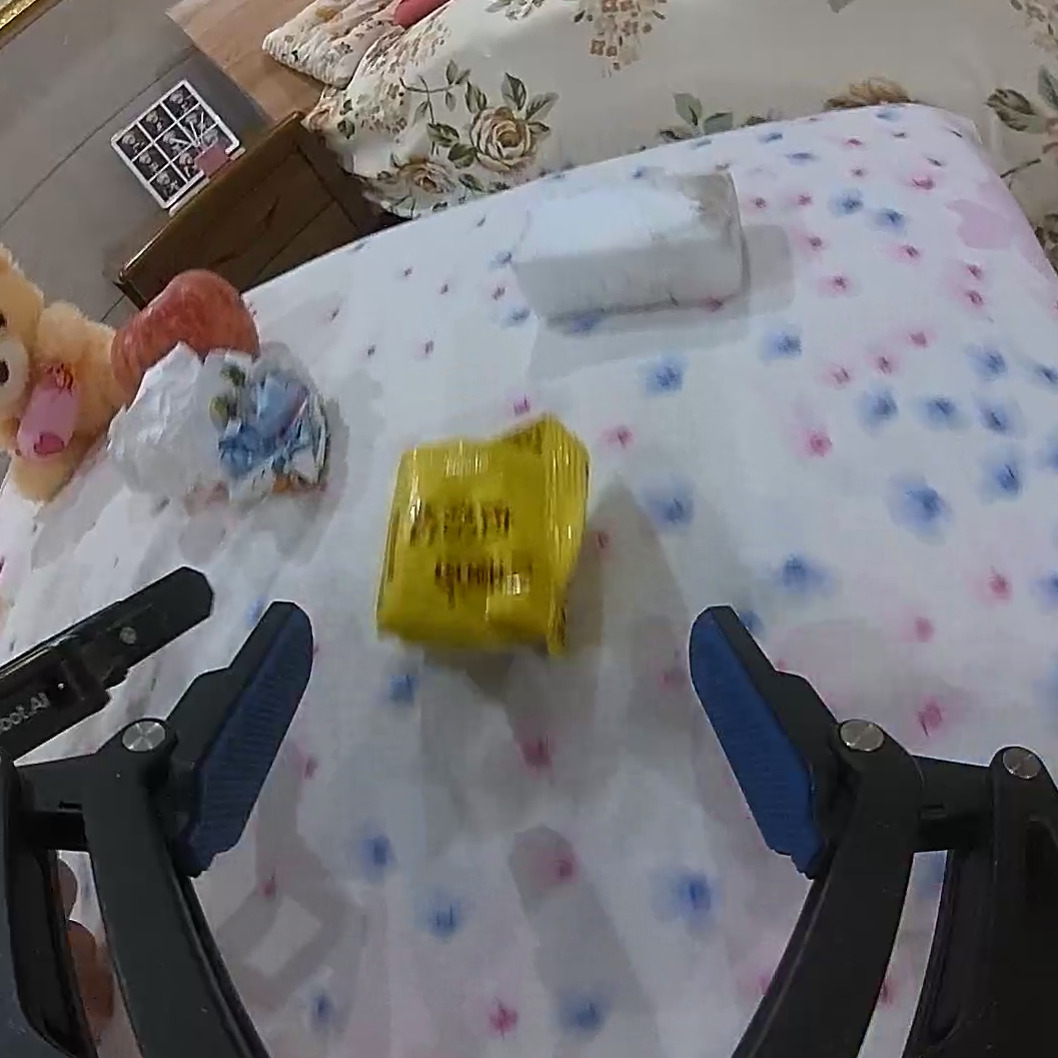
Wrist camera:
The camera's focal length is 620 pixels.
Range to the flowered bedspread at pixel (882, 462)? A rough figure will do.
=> 134 millimetres
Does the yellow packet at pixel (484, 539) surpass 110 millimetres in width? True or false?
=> False
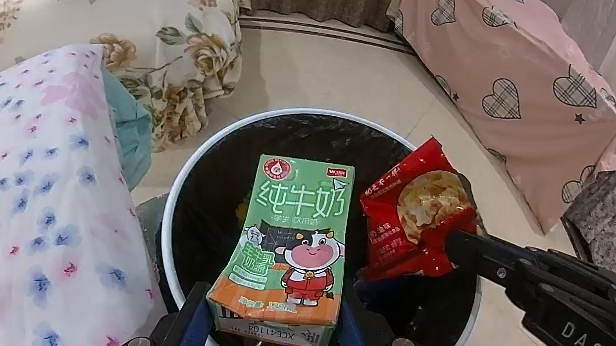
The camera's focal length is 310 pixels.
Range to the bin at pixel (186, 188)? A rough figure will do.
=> 176 millimetres
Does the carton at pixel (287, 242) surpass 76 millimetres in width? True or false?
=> False
